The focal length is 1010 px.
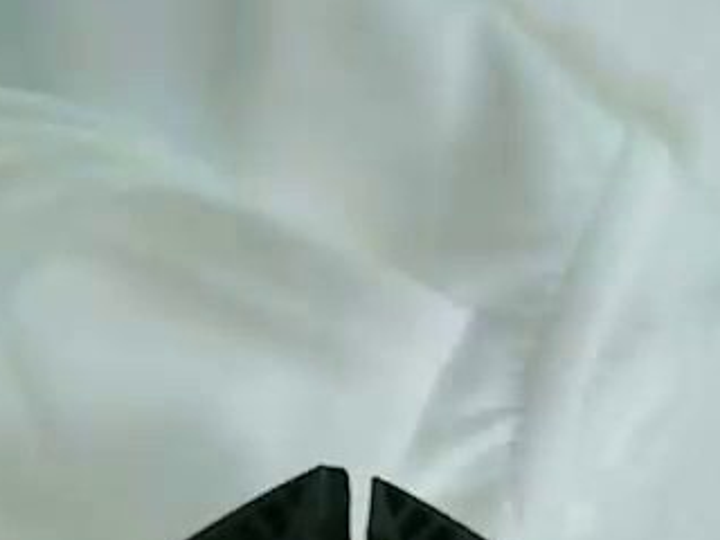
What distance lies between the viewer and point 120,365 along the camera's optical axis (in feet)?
0.545

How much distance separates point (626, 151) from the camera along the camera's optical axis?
163 millimetres

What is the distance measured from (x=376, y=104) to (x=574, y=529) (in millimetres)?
81

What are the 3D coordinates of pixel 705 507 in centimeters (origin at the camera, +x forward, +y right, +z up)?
(17.5, 6.1, -4.2)

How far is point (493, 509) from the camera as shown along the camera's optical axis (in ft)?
0.569

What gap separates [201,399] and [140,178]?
0.121 ft

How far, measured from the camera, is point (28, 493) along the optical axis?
6.68 inches

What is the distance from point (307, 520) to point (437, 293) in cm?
5.8

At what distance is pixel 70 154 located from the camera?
160 millimetres

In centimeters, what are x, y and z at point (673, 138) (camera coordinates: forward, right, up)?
(16.3, 5.0, 2.1)

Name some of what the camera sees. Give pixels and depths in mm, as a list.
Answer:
- white fabric (223, 268): 164 mm

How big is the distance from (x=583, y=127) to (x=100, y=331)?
0.084 meters

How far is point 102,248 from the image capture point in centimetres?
16.2

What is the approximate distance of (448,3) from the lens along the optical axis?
6.23 inches

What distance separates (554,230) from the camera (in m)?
0.165
